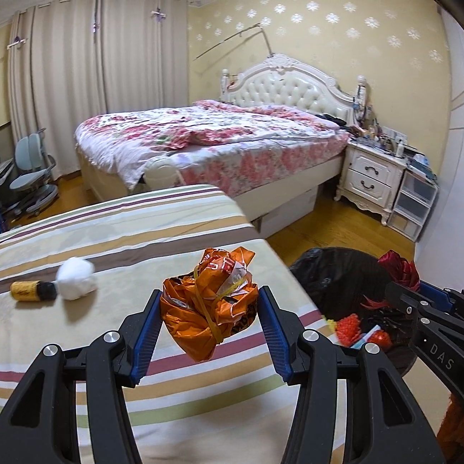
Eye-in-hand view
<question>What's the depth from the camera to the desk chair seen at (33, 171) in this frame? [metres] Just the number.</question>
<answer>1.683</answer>
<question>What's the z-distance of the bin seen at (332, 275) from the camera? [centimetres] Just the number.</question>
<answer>35.6</answer>
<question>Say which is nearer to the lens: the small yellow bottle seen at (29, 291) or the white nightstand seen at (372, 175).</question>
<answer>small yellow bottle</answer>
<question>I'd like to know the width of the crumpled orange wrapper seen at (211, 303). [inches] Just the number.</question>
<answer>1.9</answer>
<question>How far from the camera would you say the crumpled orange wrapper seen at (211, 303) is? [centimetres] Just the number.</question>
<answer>9.9</answer>
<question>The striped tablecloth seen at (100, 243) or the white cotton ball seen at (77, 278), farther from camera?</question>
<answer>striped tablecloth</answer>
